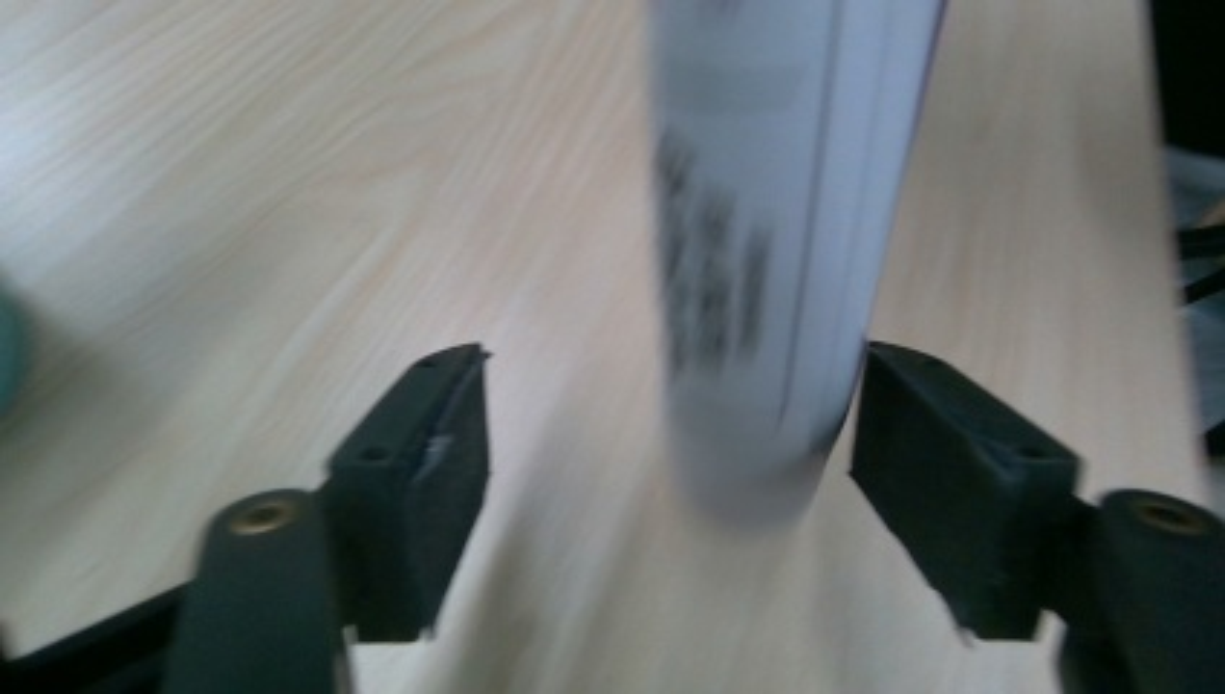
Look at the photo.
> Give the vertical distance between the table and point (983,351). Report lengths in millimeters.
0
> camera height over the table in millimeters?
141
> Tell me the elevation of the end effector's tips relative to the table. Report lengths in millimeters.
41
